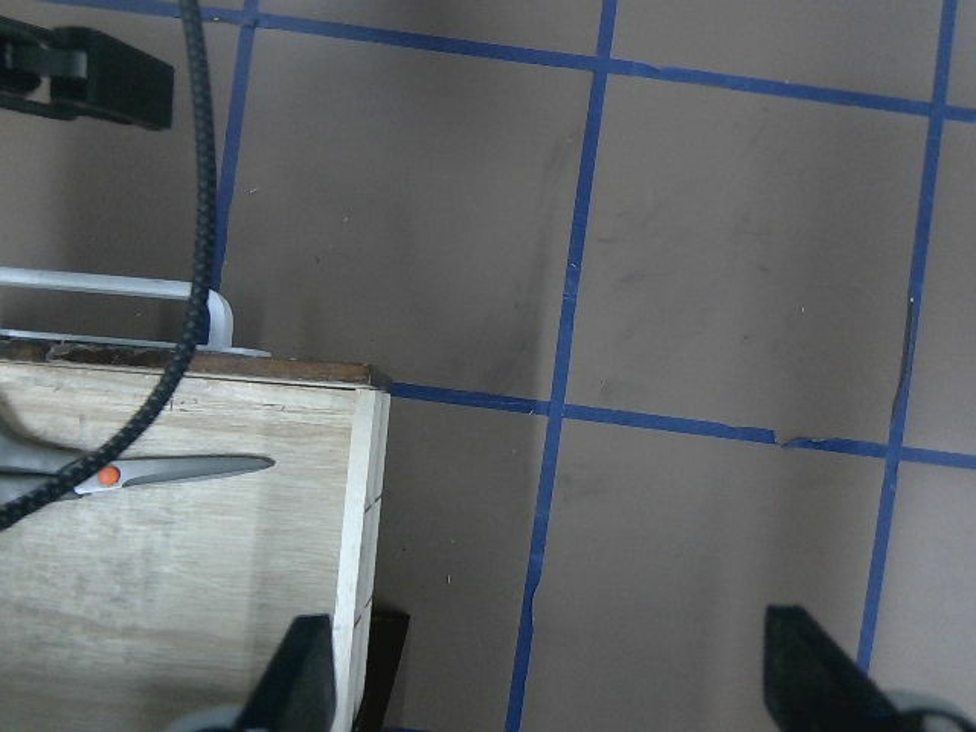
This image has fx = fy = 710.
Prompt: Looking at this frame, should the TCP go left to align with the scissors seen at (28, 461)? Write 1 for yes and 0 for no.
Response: 1

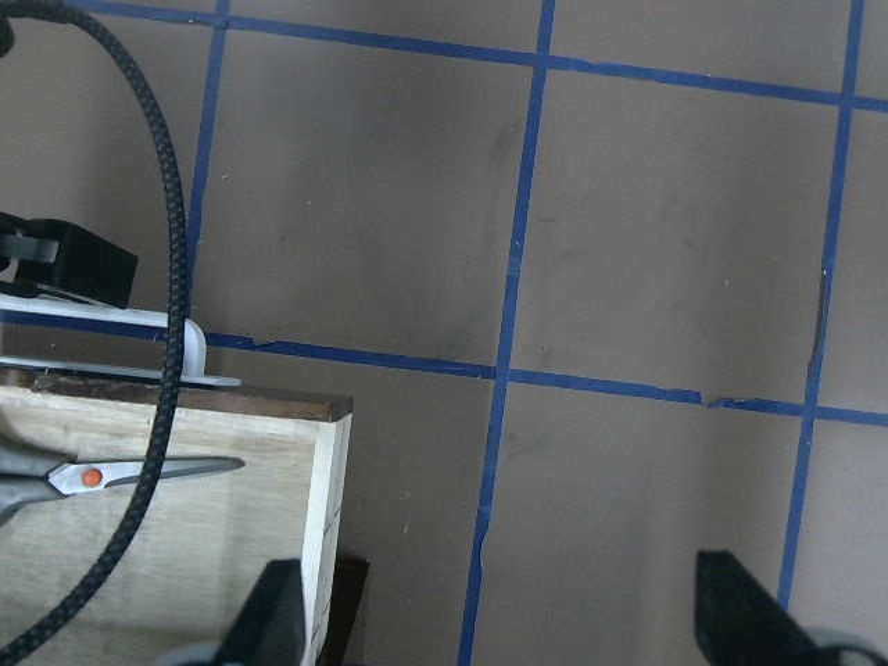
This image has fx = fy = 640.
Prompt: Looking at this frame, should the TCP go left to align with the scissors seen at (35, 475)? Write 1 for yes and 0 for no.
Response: 1

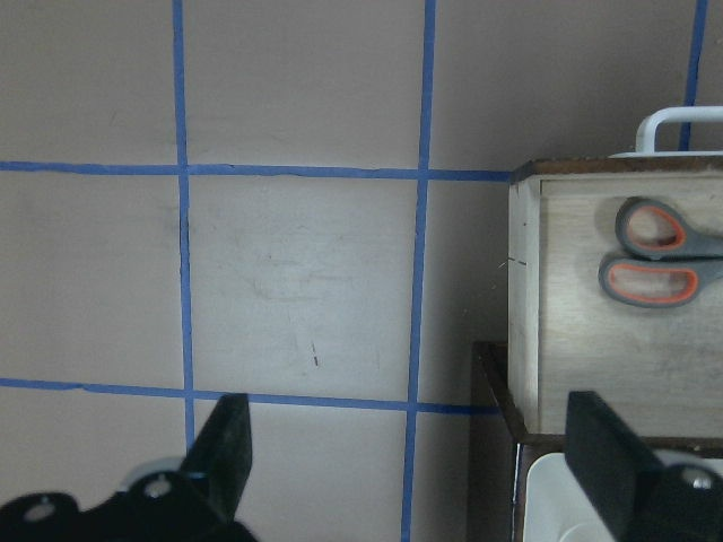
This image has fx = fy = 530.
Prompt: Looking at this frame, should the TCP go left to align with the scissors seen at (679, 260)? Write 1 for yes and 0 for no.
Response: 0

